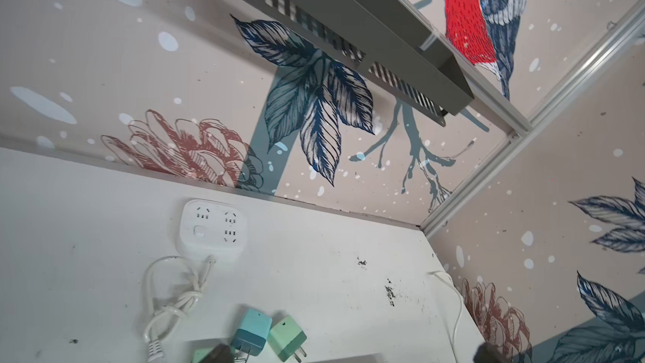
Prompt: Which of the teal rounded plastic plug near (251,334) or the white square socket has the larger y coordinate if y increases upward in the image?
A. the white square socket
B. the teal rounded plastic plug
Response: A

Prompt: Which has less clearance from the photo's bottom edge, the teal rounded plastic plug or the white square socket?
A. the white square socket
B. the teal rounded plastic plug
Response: B

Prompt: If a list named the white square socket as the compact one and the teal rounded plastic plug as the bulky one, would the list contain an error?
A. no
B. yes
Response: B

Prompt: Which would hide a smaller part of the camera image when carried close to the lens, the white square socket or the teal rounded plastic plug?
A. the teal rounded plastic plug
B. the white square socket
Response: A

